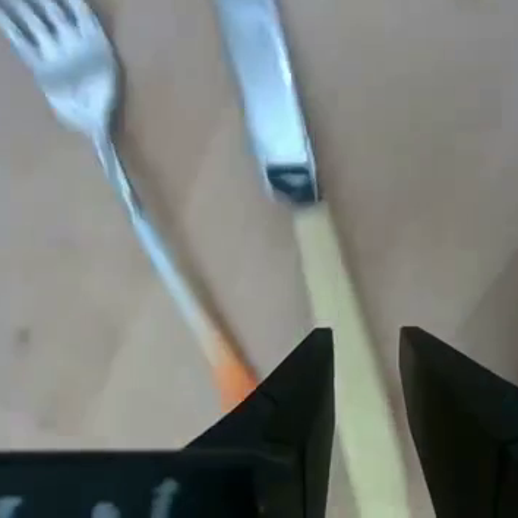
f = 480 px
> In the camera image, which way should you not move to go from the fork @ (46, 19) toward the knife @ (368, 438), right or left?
Left
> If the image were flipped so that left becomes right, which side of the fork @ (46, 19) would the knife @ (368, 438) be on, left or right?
Left
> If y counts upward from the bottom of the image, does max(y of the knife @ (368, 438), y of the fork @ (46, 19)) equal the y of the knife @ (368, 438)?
No
